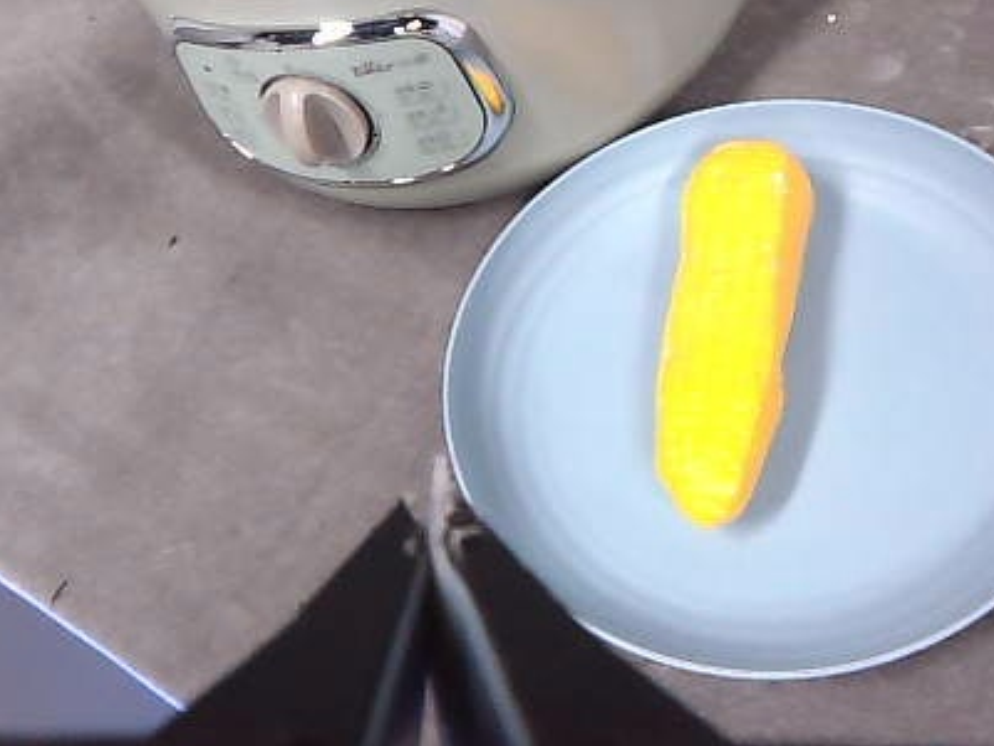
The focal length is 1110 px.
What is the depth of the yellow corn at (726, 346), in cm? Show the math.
True size: about 12.7 cm
Opposite edges: (700, 521), (758, 141)
Size in the image = sqrt((758 - 700)^2 + (521 - 141)^2) = 384 px
Distance = focal length * true size / size in the image = 1110 * 12.7 / 384 = 36.7 cm
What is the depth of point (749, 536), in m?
0.338
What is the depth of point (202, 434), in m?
0.435
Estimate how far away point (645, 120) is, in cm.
41.7
